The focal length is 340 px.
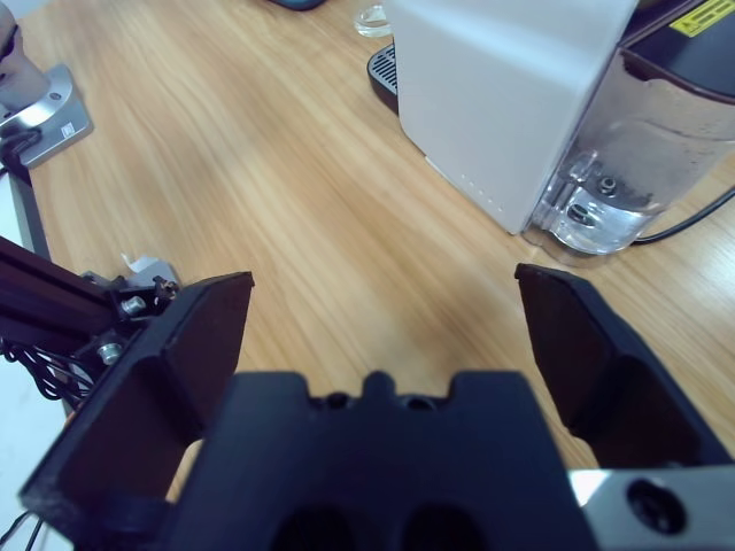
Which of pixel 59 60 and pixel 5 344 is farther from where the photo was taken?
pixel 59 60

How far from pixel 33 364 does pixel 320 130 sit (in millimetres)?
331

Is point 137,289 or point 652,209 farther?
point 137,289

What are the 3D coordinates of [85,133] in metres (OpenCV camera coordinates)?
(-0.372, -0.202, 0.425)

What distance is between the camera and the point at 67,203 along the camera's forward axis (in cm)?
38.4

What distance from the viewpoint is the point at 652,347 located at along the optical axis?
0.257 m

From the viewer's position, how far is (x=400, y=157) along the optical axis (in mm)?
355

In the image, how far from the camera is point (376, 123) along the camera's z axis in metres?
0.379

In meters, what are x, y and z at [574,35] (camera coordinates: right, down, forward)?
(0.096, -0.125, 0.162)

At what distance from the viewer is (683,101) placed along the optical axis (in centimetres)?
14.4

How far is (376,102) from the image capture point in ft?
1.286

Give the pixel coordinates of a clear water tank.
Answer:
(643, 139)

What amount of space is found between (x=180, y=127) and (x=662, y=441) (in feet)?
1.662

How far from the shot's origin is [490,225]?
31.3 centimetres

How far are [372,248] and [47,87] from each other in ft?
1.616

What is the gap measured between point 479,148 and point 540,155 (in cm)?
5.9

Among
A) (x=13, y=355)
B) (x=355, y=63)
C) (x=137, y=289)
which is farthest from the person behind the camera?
(x=355, y=63)

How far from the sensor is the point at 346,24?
1.498 ft
